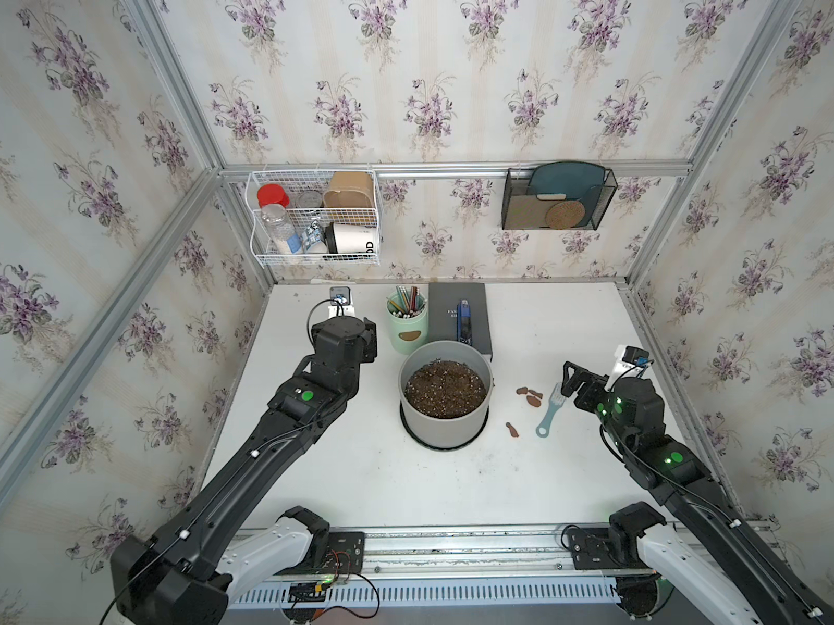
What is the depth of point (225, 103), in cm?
85.7
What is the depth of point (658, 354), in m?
1.090
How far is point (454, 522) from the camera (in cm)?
78.4
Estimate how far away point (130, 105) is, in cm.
68.6
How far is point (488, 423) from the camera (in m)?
0.907
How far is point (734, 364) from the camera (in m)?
0.893
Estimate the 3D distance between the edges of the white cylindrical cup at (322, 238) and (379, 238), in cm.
13.7
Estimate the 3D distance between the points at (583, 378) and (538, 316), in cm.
44.1
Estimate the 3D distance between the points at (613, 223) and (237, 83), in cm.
102.2
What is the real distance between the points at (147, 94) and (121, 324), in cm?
46.8
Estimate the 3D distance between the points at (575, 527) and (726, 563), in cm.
30.4
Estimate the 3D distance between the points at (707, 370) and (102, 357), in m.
1.270
